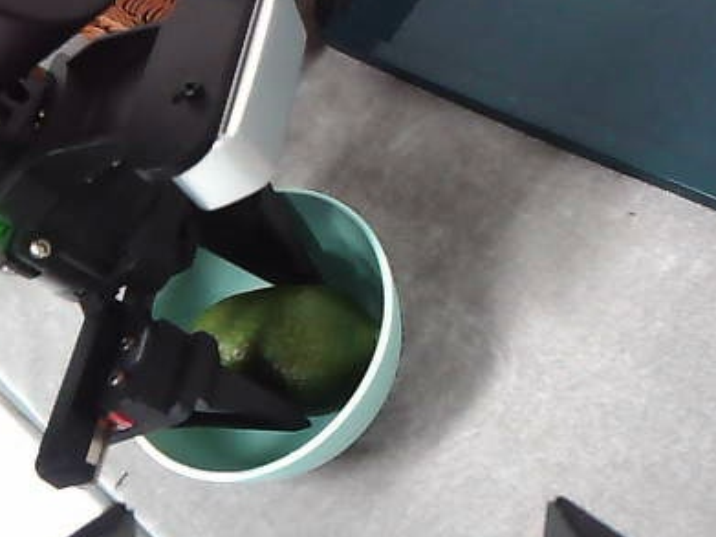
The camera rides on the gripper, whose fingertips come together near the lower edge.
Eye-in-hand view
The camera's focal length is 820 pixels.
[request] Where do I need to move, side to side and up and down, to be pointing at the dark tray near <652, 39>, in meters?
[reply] Translate 0.133 m to the right and 0.059 m up.
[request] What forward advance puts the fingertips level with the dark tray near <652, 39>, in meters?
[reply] Still 0.266 m.
